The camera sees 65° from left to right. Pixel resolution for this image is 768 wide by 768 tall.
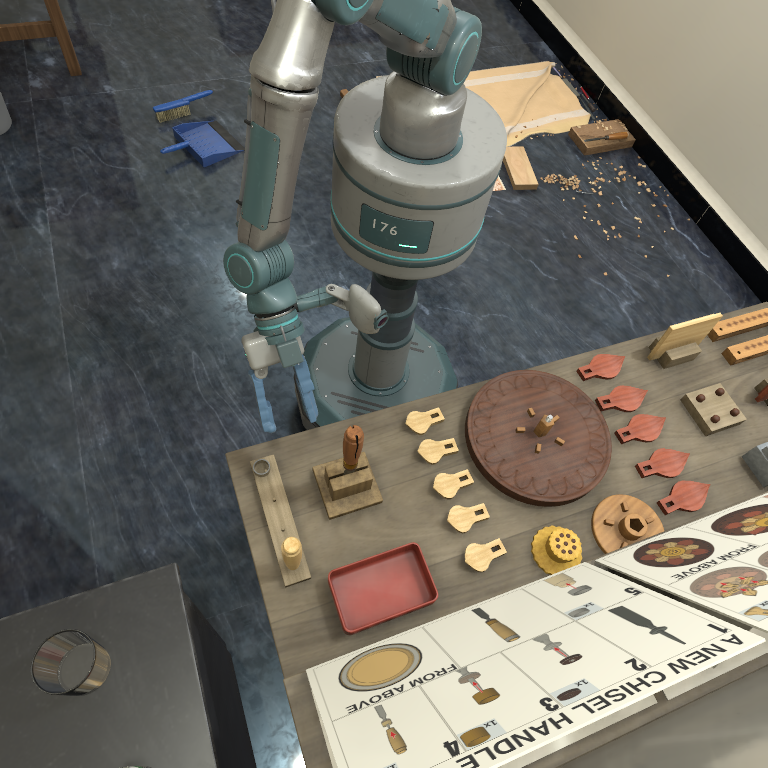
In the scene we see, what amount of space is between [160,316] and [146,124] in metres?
1.10

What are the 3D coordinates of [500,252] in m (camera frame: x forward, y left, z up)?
(2.539, -0.490, 0.553)

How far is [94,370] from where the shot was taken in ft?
6.74

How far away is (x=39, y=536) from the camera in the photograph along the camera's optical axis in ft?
5.76

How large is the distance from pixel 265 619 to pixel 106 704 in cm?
87.2

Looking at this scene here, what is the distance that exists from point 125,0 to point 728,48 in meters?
2.96

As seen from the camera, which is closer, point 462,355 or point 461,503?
point 461,503

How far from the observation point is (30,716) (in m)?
0.84

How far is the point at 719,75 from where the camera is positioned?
2532mm

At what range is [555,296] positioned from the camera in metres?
2.44

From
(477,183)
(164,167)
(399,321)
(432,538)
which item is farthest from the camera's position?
(164,167)

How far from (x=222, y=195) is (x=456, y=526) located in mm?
1989

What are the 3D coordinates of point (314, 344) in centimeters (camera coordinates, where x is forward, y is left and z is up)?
(198.4, 22.8, 13.0)

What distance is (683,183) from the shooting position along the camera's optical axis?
2769mm

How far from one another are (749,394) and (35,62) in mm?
3292

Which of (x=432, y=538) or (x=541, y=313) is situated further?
(x=541, y=313)

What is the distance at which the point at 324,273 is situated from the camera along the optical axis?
2381mm

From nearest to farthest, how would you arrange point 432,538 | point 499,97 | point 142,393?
point 432,538 → point 142,393 → point 499,97

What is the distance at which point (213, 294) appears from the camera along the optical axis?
227.2cm

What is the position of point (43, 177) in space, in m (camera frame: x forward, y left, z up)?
(2.491, 1.404, 0.851)

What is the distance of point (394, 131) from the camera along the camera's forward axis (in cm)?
109.2

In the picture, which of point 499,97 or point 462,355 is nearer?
point 462,355

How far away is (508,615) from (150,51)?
3.25 m
